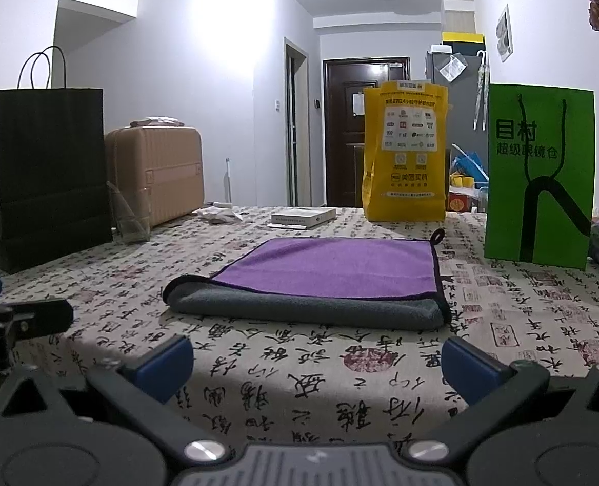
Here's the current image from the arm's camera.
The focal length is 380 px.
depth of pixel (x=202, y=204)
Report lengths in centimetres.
102.8 centimetres
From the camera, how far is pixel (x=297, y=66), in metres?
4.217 metres
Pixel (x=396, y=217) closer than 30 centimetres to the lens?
no
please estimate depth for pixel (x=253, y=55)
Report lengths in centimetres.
298.0 centimetres
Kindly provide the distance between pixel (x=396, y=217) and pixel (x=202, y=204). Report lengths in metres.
0.528 metres
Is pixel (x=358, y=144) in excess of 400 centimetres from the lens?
yes
